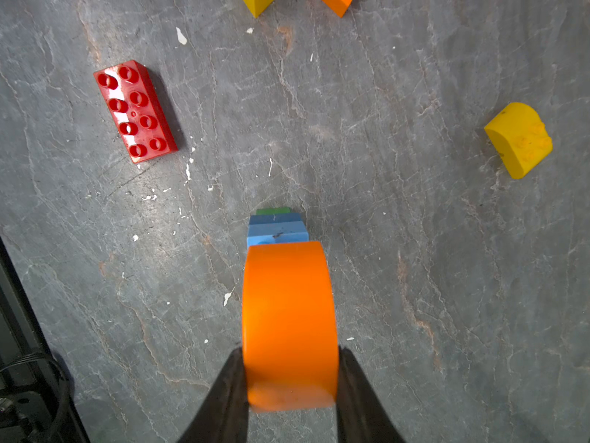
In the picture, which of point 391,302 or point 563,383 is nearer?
point 391,302

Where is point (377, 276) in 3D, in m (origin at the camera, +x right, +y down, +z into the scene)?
(0.090, 0.056, 0.273)

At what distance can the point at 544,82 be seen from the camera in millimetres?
235

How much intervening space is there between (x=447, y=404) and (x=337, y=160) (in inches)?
13.83

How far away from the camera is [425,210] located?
258mm

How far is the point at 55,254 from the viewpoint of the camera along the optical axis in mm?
226

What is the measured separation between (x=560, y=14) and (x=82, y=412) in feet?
1.990

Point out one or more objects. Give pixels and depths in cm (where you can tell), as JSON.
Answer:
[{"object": "red long brick", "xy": [135, 111], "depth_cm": 18.7}, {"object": "yellow rounded brick", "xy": [518, 139], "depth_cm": 22.8}, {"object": "orange rounded brick", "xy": [290, 303], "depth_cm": 8.8}, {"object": "single green brick", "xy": [273, 211]}]

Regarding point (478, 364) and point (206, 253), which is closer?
point (206, 253)

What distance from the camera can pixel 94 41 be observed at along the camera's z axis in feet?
0.612

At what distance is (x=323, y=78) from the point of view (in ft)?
0.696

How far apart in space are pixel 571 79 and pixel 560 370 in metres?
0.353

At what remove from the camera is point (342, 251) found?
0.852ft

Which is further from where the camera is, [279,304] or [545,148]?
[545,148]

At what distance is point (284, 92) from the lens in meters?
0.212

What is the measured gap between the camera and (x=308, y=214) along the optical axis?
0.244 meters

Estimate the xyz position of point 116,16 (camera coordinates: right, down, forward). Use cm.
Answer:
(-13.4, -14.4, 18.4)

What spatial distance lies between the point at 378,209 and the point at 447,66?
131mm
